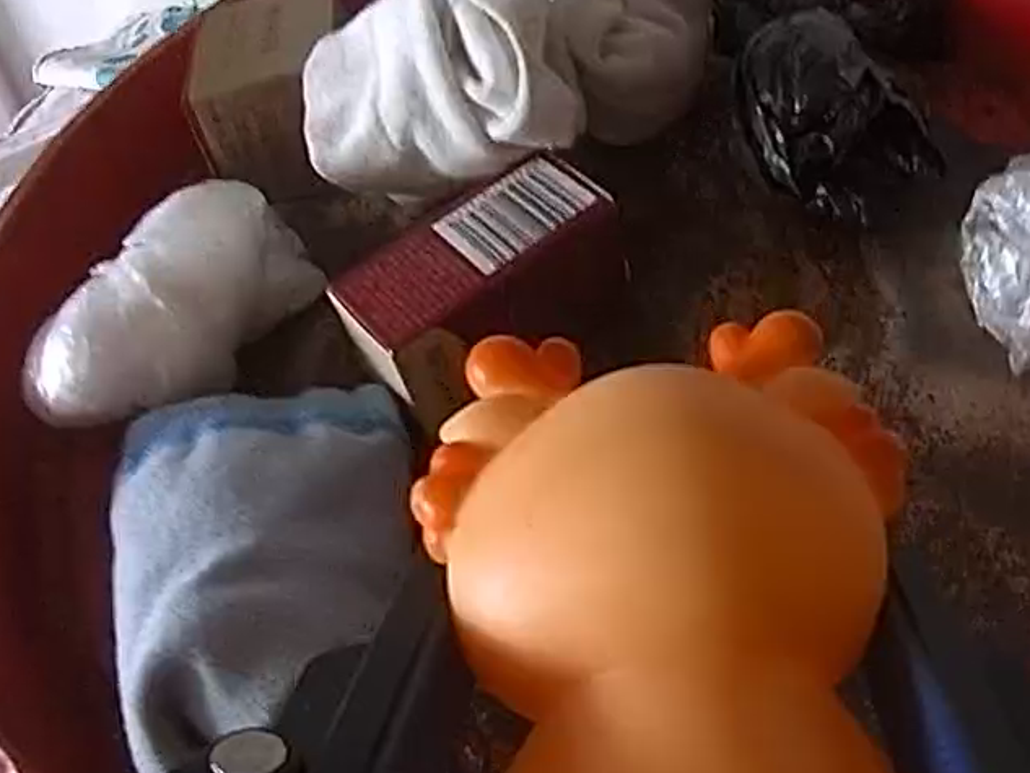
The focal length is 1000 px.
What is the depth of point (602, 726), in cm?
8.8
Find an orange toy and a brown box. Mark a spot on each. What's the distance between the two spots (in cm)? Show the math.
Orange toy: pixel (663, 542), depth ≈ 9.7 cm
Brown box: pixel (518, 256), depth ≈ 21.7 cm
Offset across the image ≈ 4.6 cm
Depth offset = 21.7 - 9.7 = 12.0 cm
Total distance = sqrt(offset across the image^2 + depth offset^2) = sqrt(4.6^2 + 12.0^2) = 12.9 cm
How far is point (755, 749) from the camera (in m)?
0.084
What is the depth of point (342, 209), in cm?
27.5
